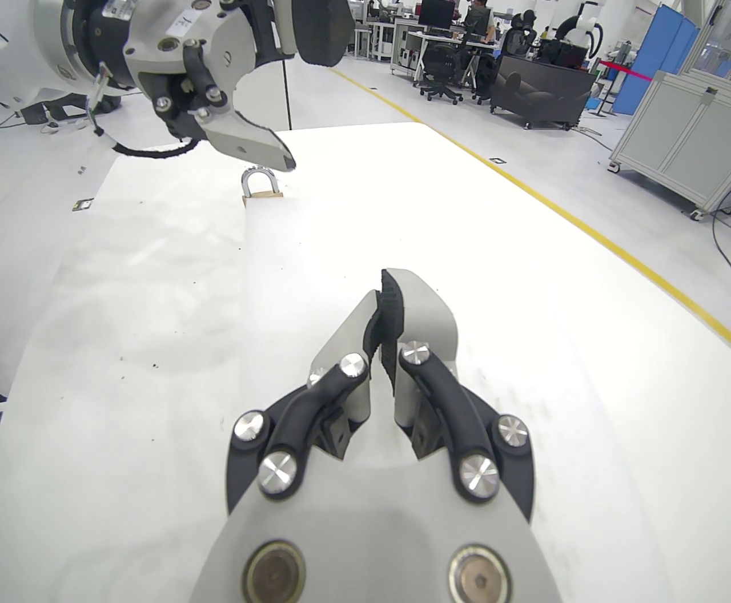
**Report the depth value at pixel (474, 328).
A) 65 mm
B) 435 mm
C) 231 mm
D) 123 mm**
C

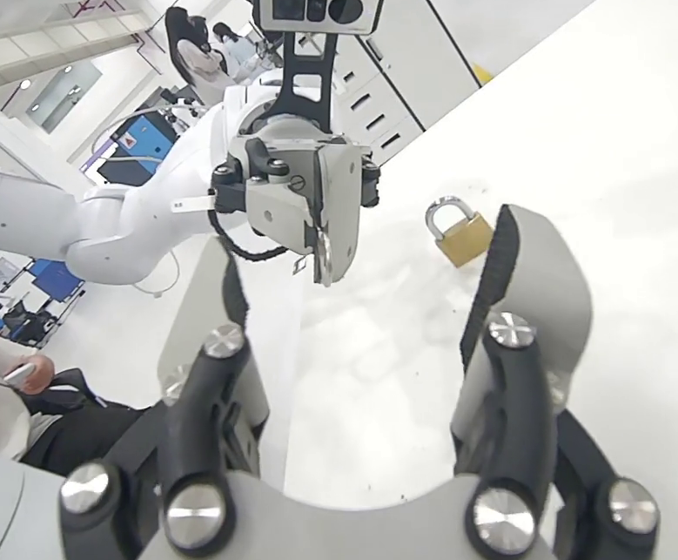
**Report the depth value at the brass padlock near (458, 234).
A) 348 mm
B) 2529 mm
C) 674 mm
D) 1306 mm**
A

